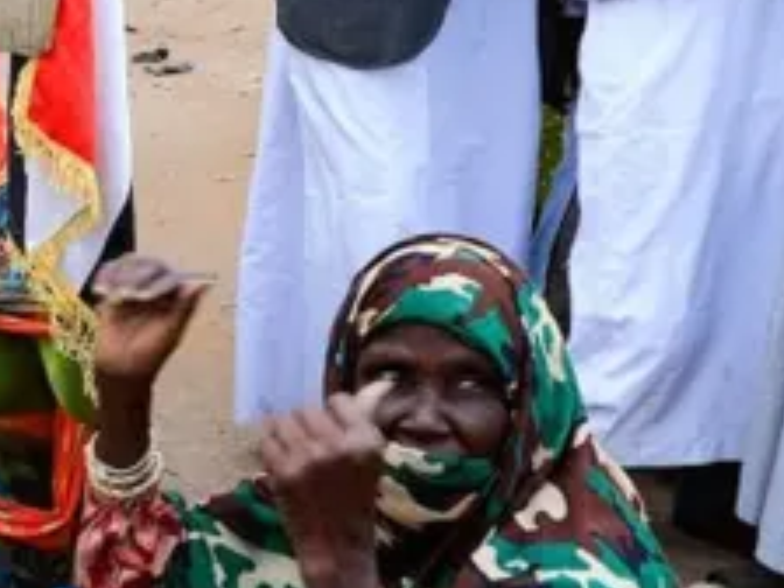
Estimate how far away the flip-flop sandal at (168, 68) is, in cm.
880.5
